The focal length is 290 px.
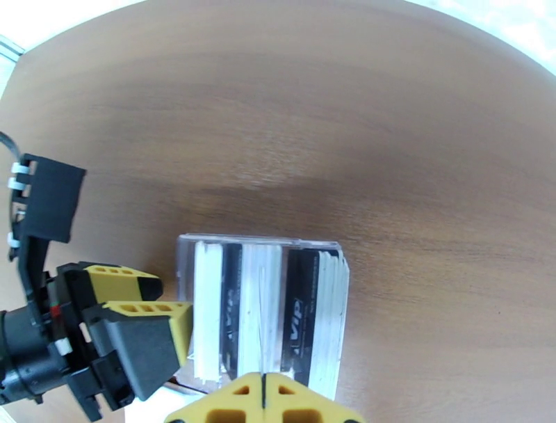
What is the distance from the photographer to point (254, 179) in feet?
0.73

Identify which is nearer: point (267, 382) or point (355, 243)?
point (267, 382)

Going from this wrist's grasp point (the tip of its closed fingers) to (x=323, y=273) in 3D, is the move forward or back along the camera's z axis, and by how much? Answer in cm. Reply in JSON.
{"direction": "forward", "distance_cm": 4.8}

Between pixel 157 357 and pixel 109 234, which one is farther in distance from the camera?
pixel 109 234

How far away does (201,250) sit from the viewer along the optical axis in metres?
0.17

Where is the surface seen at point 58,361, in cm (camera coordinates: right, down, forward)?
(-11.4, 6.9, 11.0)

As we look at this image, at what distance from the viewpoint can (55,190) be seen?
0.12 meters

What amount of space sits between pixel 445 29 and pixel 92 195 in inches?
15.94

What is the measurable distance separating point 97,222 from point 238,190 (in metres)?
0.14

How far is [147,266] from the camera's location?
0.23 metres

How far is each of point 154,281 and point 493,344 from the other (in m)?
0.30

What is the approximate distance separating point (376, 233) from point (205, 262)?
12.5 cm

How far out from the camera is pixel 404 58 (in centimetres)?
21.0

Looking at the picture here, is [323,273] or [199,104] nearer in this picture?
[323,273]

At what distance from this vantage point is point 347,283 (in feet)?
0.45

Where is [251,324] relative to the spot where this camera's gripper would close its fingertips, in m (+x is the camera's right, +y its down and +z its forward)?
(-0.013, 0.001, 0.062)

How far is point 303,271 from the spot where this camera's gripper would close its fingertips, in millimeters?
67

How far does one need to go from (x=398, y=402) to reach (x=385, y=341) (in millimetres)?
64

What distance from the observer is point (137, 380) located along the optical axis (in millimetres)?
134

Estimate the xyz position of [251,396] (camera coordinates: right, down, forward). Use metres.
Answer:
(-0.006, 0.046, 0.072)

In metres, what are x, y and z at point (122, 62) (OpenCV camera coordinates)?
(-0.167, -0.188, 0.251)

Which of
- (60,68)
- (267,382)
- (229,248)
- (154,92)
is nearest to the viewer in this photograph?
(267,382)

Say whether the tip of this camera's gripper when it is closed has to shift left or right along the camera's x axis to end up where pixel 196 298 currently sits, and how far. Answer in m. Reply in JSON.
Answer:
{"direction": "left", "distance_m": 0.047}

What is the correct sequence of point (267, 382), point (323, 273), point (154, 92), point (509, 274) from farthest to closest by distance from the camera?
point (154, 92)
point (509, 274)
point (323, 273)
point (267, 382)

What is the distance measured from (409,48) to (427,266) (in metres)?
0.20

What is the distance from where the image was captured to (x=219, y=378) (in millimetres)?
166

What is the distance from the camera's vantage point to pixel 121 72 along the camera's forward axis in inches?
9.83
